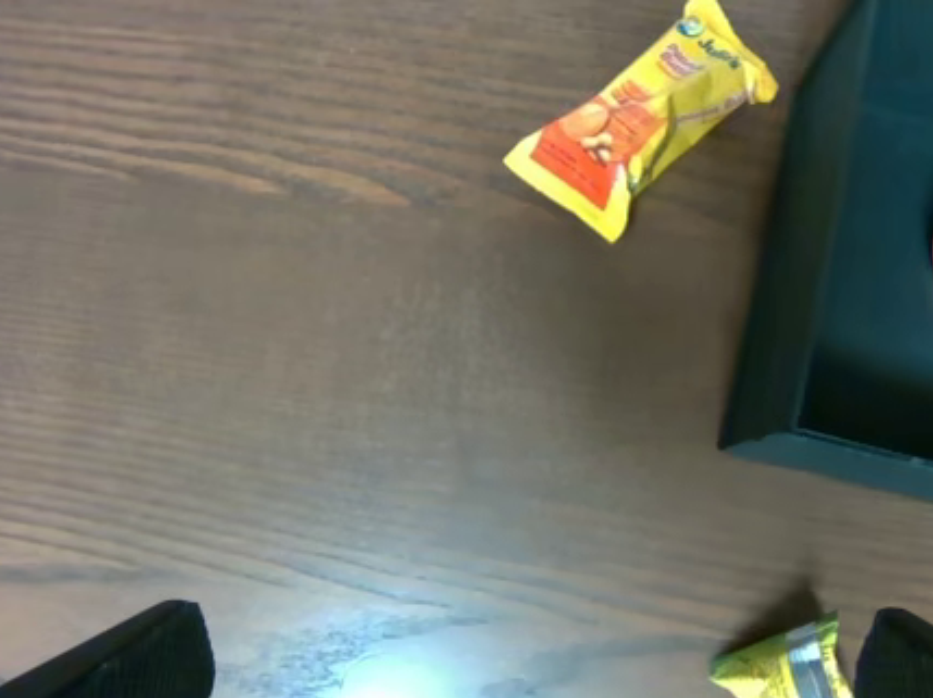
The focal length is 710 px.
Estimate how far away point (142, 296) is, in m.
0.329
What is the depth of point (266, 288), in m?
0.329
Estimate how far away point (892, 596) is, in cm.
30.2
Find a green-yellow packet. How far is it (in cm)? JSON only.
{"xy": [797, 694], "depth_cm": 26.5}
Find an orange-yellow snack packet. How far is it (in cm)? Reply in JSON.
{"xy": [638, 127], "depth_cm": 30.4}
